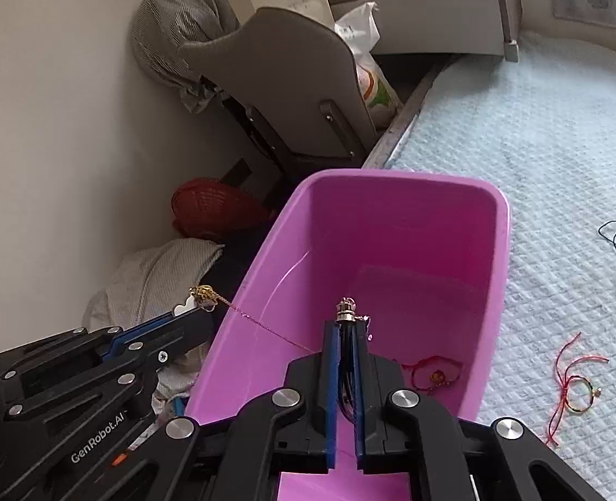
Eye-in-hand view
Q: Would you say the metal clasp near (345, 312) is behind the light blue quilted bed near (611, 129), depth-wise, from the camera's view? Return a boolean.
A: False
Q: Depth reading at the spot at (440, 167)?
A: It's 22.7 inches away.
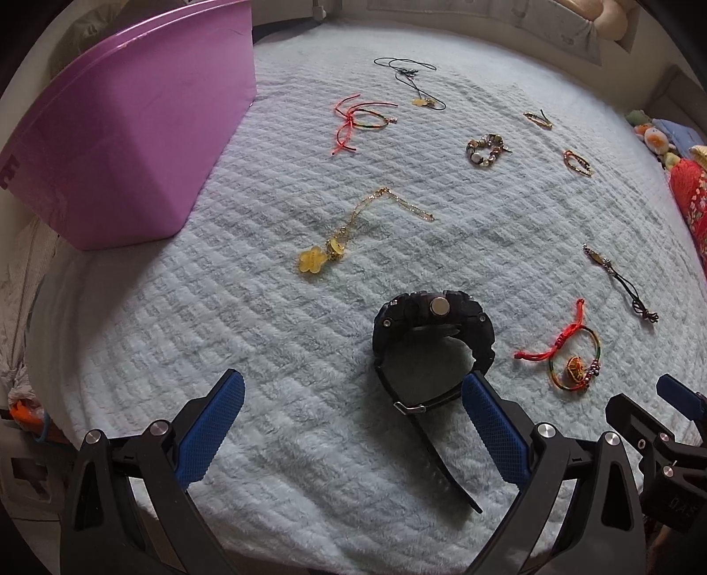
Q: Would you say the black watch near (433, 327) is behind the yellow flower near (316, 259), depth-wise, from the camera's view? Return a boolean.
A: False
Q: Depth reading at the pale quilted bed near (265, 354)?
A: It's 6.2 inches away.
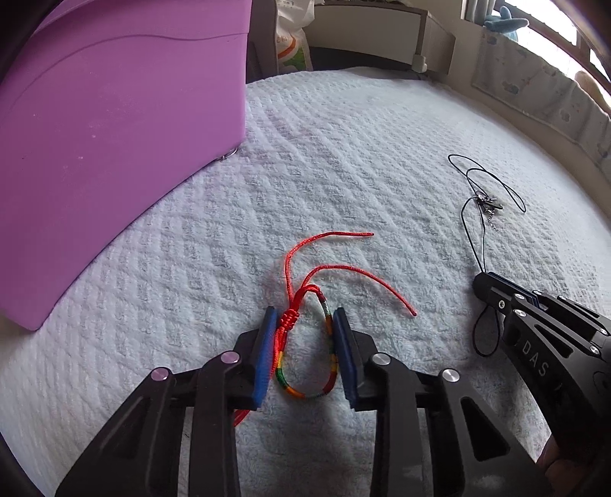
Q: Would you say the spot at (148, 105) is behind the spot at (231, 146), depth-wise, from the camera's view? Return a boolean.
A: False
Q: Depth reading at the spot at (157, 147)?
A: It's 5.3 inches away.
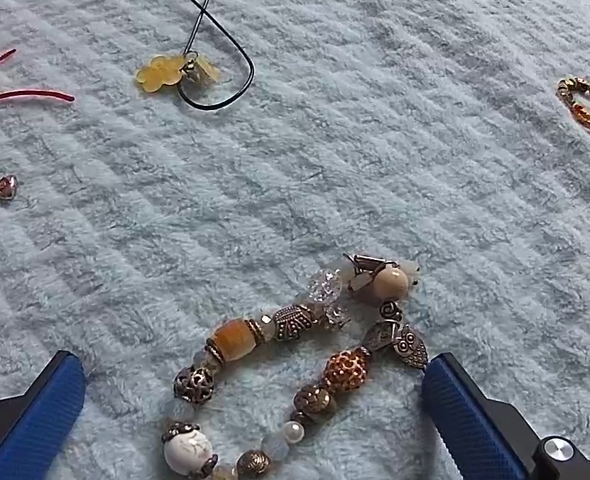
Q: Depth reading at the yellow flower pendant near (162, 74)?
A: It's 6.3 inches away.
